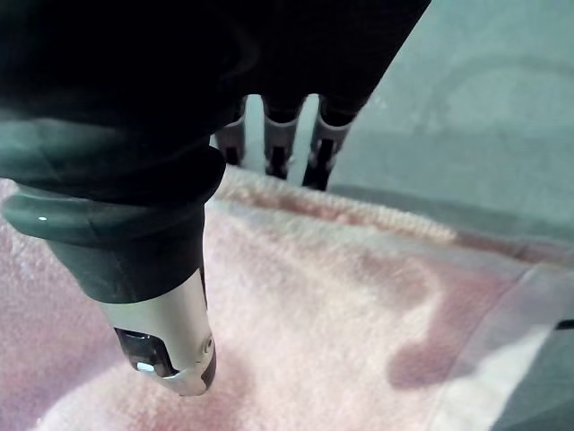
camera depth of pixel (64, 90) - 4.0 cm
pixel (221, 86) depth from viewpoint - 5.6 cm
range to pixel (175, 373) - 7.8 cm
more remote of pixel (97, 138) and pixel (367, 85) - pixel (367, 85)
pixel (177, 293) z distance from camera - 6.5 cm
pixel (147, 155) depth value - 5.1 cm
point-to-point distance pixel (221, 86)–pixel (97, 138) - 2.5 cm
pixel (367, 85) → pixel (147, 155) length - 6.6 cm
